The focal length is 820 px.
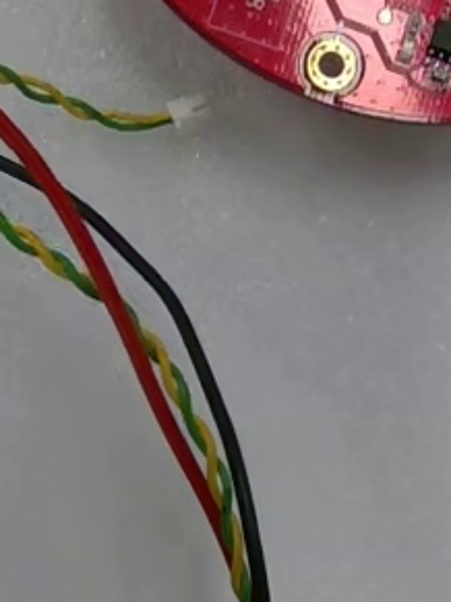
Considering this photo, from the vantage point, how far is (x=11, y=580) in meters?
0.128

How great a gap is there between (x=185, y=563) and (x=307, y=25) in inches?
3.15

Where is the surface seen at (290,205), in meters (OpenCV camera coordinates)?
(0.010, -0.014, 0.122)

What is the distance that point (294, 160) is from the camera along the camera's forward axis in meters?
0.121

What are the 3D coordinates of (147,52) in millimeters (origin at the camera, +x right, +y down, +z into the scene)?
(-11, -35, 121)

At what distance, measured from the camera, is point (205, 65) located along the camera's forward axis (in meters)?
0.121

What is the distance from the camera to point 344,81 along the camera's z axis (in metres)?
0.106

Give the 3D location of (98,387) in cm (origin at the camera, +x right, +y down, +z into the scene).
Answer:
(-1.9, 1.3, 12.5)

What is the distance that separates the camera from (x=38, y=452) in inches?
4.98

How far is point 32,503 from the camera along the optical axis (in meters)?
0.127

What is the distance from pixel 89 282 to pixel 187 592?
0.168 ft

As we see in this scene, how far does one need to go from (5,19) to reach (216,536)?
8.0 centimetres

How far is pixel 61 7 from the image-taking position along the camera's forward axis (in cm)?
12.2

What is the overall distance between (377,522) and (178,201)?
58 millimetres

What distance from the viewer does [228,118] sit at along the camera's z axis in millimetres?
121

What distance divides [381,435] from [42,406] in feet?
0.172

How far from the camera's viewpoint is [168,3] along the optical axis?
0.352 feet
